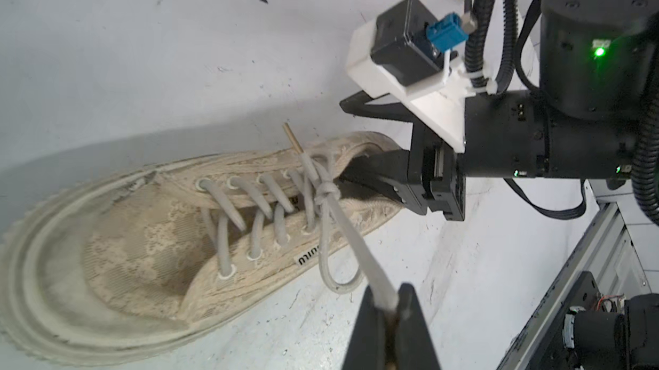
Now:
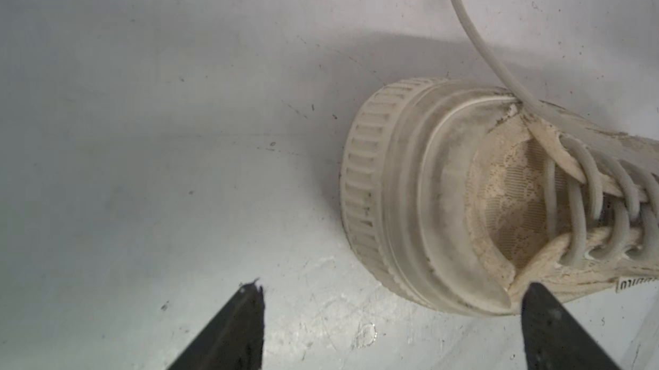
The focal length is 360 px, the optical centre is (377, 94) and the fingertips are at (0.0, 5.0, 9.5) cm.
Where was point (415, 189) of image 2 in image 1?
[22, 290]
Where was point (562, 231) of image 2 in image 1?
[213, 253]
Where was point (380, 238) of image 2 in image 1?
[16, 336]
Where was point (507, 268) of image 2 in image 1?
[166, 302]
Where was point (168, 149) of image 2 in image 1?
out of view
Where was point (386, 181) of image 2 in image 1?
out of view
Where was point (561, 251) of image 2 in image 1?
[215, 268]
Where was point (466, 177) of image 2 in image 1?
[82, 257]
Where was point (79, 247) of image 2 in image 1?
out of view
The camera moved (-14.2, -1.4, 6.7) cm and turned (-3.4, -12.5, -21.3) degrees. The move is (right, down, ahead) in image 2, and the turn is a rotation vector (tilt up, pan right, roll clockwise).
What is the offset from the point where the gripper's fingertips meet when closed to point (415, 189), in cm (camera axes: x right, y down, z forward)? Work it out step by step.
Match in image 1: (22, 290)
Lens distortion: small
Without the rotation = (22, 290) rotated by (3.4, 12.5, 21.3) degrees = (123, 131)
Shift in x = 123 - 415 = -292 px
Pixels from centre = 123 - 377 = -254 px
Depth = (focal length * move right - pixels from centre * move ahead) / shift = (360 * (-14.2) - (-254) * 6.7) / (-292) = (-5112 - (-1701.8)) / (-292) = -3410.2 / (-292) = 11.7 cm
Right of the camera ~ 1.2 cm
Down from the camera ~ 2.9 cm
From the fingertips = (right, down, depth) - fingertips = (1.2, 2.9, 11.7) - (0.0, 5.0, 9.5) = (1.2, -2.1, 2.2) cm
If I closed now, would that point be between the fingertips? no
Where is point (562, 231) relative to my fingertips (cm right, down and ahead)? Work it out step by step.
Match in image 1: (213, 253)
Lens distortion: small
Without the rotation = (213, 253) rotated by (3.4, 12.5, 21.3) degrees = (264, 167)
Shift in x = 264 - 562 = -298 px
Pixels from centre = 264 - 377 = -113 px
Depth = (focal length * move right - pixels from centre * move ahead) / shift = (360 * (-14.2) - (-113) * 6.7) / (-298) = (-5112 - (-757.1)) / (-298) = -4354.9 / (-298) = 14.6 cm
Right of the camera ~ 7.5 cm
Down from the camera ~ 5.2 cm
From the fingertips = (right, down, depth) - fingertips = (7.5, 5.2, 14.6) - (0.0, 5.0, 9.5) = (7.5, 0.2, 5.1) cm
If I closed now, would that point be between the fingertips? no
